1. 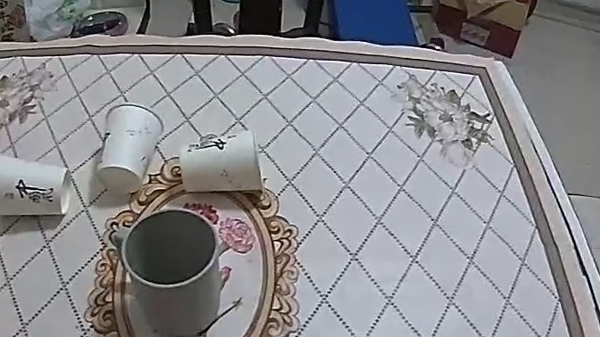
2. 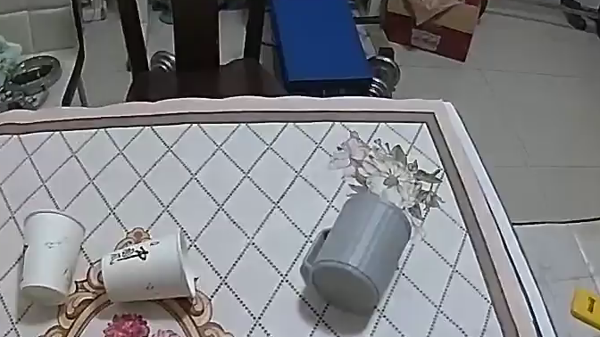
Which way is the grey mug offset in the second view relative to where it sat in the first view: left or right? right
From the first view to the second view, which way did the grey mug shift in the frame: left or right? right
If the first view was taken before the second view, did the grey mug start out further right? no
